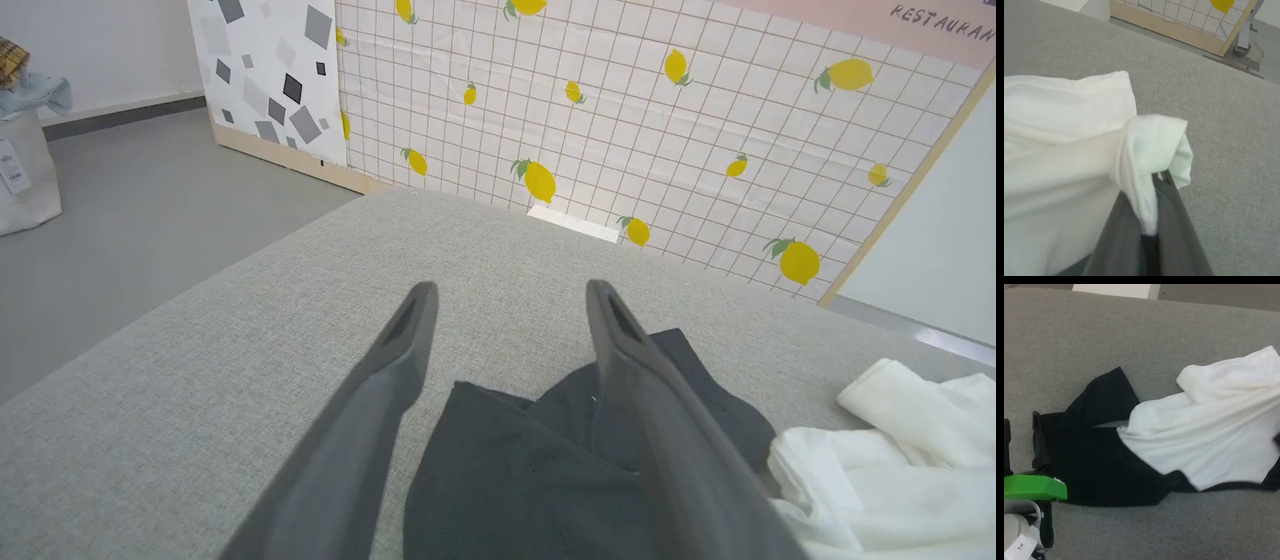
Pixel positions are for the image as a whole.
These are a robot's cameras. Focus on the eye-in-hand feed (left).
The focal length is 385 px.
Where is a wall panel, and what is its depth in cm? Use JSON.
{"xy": [662, 140], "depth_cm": 80.6}
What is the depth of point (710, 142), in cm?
77.2
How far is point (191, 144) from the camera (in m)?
1.341
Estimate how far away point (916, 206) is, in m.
0.825
